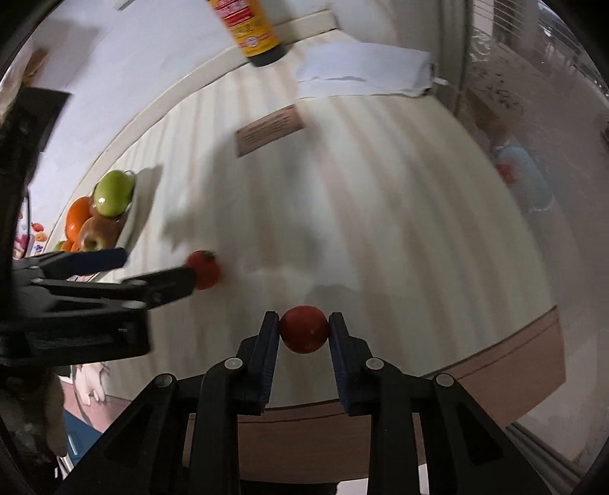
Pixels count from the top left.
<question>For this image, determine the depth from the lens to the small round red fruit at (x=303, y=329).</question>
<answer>11.0 cm</answer>
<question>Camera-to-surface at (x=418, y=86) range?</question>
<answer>16.8 cm</answer>
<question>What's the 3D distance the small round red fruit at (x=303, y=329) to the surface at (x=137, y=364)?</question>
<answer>23.5 cm</answer>
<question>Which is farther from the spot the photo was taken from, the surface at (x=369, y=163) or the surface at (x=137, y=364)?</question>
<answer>The surface at (x=137, y=364)</answer>
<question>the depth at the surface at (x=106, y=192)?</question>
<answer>20.6 cm</answer>
